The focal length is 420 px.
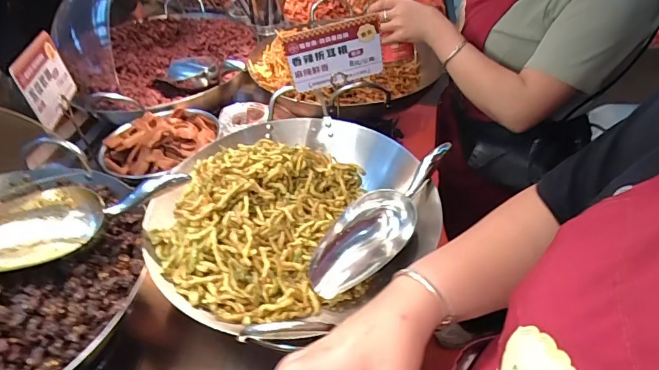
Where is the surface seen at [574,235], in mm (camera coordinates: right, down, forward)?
(158, 33, 267)

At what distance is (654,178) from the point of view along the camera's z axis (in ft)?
0.747

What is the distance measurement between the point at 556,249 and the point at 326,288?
0.316 meters

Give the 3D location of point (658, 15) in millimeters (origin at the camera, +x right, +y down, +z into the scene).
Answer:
(419, -216, 525)

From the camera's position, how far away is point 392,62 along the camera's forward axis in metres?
0.699

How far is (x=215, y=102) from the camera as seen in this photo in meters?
0.773

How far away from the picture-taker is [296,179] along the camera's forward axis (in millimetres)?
615

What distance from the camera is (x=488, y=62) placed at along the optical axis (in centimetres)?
59.9

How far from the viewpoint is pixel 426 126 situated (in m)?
1.596

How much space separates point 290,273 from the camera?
0.543 m

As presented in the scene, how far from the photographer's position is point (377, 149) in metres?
0.640

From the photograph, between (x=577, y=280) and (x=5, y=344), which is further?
(x=5, y=344)

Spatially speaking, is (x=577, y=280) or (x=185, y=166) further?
(x=185, y=166)

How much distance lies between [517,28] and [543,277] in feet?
1.469

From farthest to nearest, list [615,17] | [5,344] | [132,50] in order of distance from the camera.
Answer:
[132,50] > [615,17] > [5,344]

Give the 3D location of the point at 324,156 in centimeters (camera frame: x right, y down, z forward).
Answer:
(-0.7, -4.6, 67.4)

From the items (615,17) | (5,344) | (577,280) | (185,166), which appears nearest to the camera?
(577,280)

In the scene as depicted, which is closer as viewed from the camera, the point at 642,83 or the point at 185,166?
the point at 185,166

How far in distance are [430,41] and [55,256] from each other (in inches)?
23.39

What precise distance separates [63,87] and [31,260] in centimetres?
27.0

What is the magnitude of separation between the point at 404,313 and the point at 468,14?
51.8cm

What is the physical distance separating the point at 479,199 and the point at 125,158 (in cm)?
66.3

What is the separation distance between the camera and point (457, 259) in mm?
350
